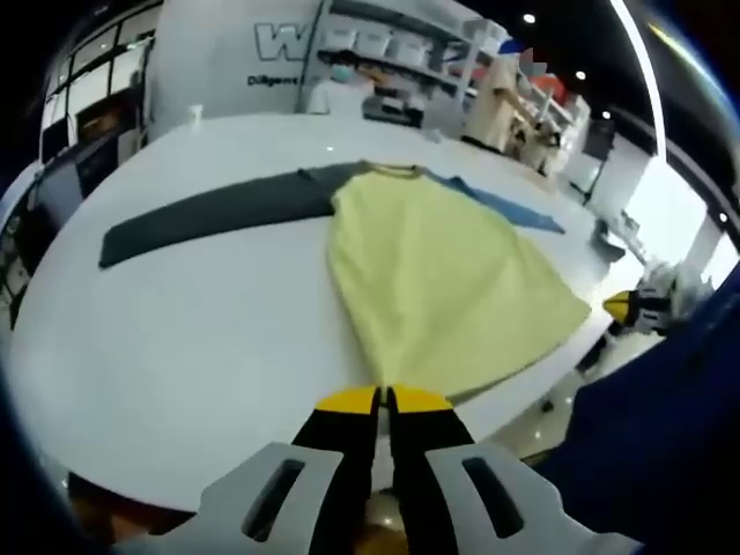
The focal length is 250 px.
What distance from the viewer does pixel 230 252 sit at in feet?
0.69

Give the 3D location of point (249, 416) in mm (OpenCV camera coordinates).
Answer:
(-77, 85, 118)

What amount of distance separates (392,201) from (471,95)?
109.88 inches

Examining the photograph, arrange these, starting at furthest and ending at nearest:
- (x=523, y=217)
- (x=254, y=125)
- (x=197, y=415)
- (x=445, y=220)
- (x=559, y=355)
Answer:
(x=254, y=125), (x=523, y=217), (x=445, y=220), (x=559, y=355), (x=197, y=415)

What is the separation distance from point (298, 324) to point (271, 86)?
2811 millimetres

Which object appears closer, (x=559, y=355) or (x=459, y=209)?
(x=559, y=355)

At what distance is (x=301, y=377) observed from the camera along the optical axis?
0.15 m

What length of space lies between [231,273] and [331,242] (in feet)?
0.34

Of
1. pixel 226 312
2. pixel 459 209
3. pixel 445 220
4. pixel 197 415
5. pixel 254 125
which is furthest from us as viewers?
pixel 254 125

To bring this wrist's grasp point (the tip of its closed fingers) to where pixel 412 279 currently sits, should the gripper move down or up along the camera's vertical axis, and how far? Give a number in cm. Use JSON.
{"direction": "up", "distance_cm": 4.8}

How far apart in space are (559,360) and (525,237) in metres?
0.25

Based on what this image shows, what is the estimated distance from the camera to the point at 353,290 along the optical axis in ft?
0.68

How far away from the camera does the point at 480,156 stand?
3.255 feet

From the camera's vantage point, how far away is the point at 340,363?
16.0 centimetres

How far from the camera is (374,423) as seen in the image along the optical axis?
80 millimetres

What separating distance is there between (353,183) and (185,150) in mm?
453

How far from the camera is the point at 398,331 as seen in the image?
0.18 metres

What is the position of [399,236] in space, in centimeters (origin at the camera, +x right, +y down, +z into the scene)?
(2.7, -4.7, 28.1)

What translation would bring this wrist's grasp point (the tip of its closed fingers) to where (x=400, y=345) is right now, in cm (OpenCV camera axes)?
(2.1, 0.0, 5.3)

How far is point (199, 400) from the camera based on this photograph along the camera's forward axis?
0.368ft

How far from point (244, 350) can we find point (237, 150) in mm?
469

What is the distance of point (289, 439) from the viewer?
115mm

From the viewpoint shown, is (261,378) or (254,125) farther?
(254,125)

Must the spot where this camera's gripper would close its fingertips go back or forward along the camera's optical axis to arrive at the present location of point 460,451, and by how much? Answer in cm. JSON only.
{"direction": "back", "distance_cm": 6.7}

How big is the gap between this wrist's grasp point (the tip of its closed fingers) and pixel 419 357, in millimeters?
61

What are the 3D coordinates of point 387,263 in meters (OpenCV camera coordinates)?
(0.012, -0.014, 0.245)
